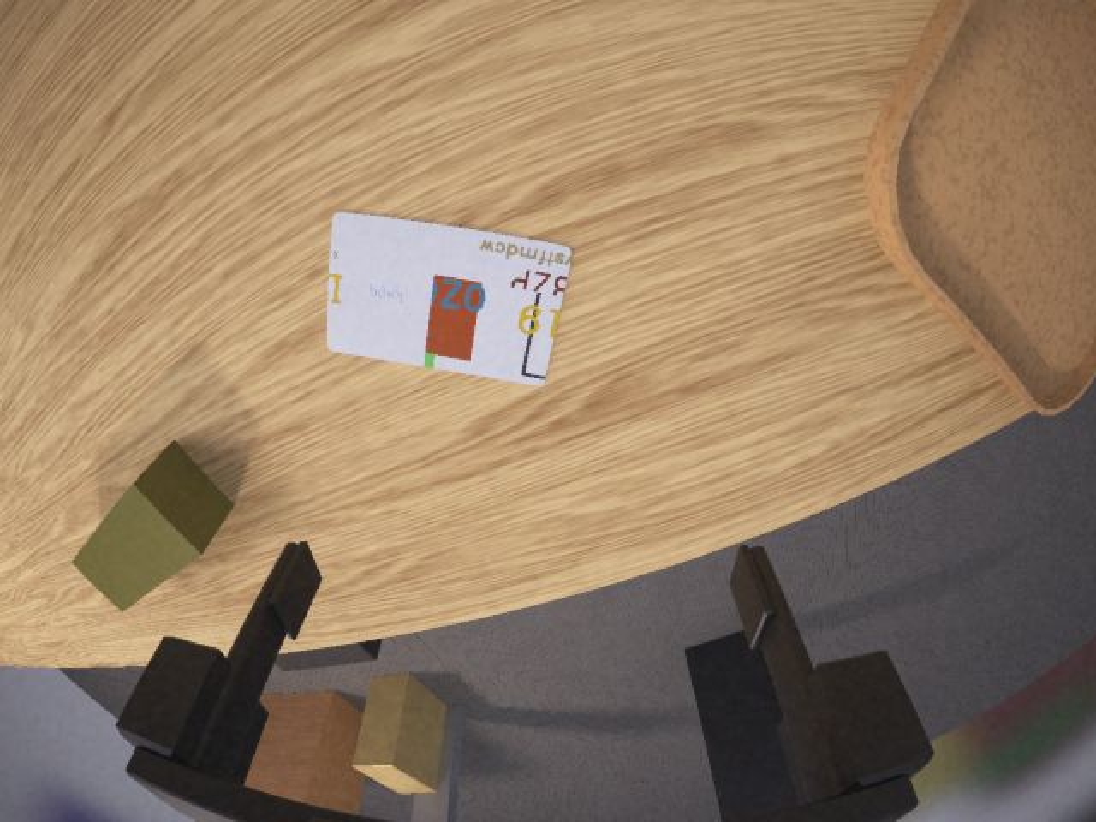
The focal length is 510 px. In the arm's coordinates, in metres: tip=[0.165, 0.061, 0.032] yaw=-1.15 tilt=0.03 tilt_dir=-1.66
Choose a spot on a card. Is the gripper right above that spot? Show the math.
Card: at (444, 297)
Going straight down, the gripper lands at: (530, 371)
Gap right in the image ≈ -0.029 m
Gap up in the image ≈ 0.030 m
Image right, in the arm's axes = (cos(yaw), sin(yaw)) = (cos(-1.15), sin(-1.15)) = (0.408, -0.913)
Image up, in the arm's axes = (-sin(yaw), cos(yaw)) = (0.913, 0.408)
Move = gap right · image right + gap up · image up = -0.029 · (0.408, -0.913) + 0.030 · (0.913, 0.408) = (0.016, 0.039) m
New position = tip + move = (0.165, 0.061) + (0.016, 0.039) = (0.181, 0.100) m
Length of the move = √(0.016² + 0.039²) = 0.042 m
Lined up (within 0.02 m)? 0.042 ≥ 0.02, so no
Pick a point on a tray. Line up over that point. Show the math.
Tray: at (1026, 184)
Going straight down, the gripper lands at: (530, 371)
Gap right in the image ≈ 0.219 m
Gap up in the image ≈ 0.098 m
Image right, in the arm's axes = (cos(yaw), sin(yaw)) = (cos(-1.15), sin(-1.15)) = (0.408, -0.913)
Image up, in the arm's axes = (-sin(yaw), cos(yaw)) = (0.913, 0.408)
Move = gap right · image right + gap up · image up = 0.219 · (0.408, -0.913) + 0.098 · (0.913, 0.408) = (0.179, -0.160) m
New position = tip + move = (0.165, 0.061) + (0.179, -0.160) = (0.344, -0.099) m
Length of the move = √(0.179² + (-0.160)²) = 0.240 m
Lined up before moving (within 0.02 m)? 0.240 ≥ 0.02, so no
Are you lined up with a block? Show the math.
Block: at (153, 530)
Going straight down, the gripper lands at: (530, 371)
Gap right in the image ≈ -0.183 m
Gap up in the image ≈ -0.057 m
Image right, in the arm's axes = (cos(yaw), sin(yaw)) = (cos(-1.15), sin(-1.15)) = (0.408, -0.913)
Image up, in the arm's axes = (-sin(yaw), cos(yaw)) = (0.913, 0.408)
Move = gap right · image right + gap up · image up = -0.183 · (0.408, -0.913) + (-0.057) · (0.913, 0.408) = (-0.127, 0.144) m
New position = tip + move = (0.165, 0.061) + (-0.127, 0.144) = (0.038, 0.205) m
Length of the move = √((-0.127)² + 0.144²) = 0.192 m
Lined up (within 0.02 m)? 0.192 ≥ 0.02, so no
